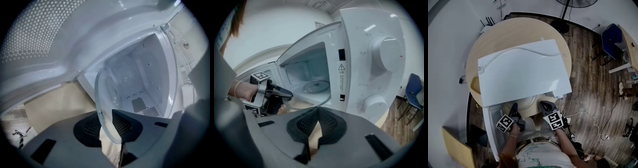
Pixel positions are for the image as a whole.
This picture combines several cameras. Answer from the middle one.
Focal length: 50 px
Q1. Is the surface at (346, 57) or the plate at (309, 93) the nearer one? Answer in a sentence.
A1. Between the surface at (346, 57) and the plate at (309, 93), the one more in the foreground is the surface at (346, 57).

Q2. Is the surface at (307, 49) or the surface at (329, 101) the nearer one? Answer in a sentence.
A2. Between the surface at (307, 49) and the surface at (329, 101), the one more in the foreground is the surface at (307, 49).

Q3. Is the surface at (301, 48) or the surface at (312, 71) the nearer one? Answer in a sentence.
A3. Between the surface at (301, 48) and the surface at (312, 71), the one more in the foreground is the surface at (301, 48).

Q4. Is the surface at (278, 109) or the surface at (275, 76) the nearer one? Answer in a sentence.
A4. Between the surface at (278, 109) and the surface at (275, 76), the one more in the foreground is the surface at (278, 109).

Q5. The surface at (329, 101) is how far from the plate at (309, 93)? Answer in a sentence.
A5. The straight-line distance between the plate at (309, 93) and the surface at (329, 101) is 10.7cm.

Q6. how far is the surface at (275, 76) from the surface at (278, 109) in real life
Answer in a sentence.
A6. distance from the surface at (278, 109) to the surface at (275, 76) is roughly 18.2cm

Q7. Between the surface at (312, 71) and the surface at (307, 49), what's the distance? Tell me briefly.
A7. The surface at (312, 71) and the surface at (307, 49) are 34.3cm apart.

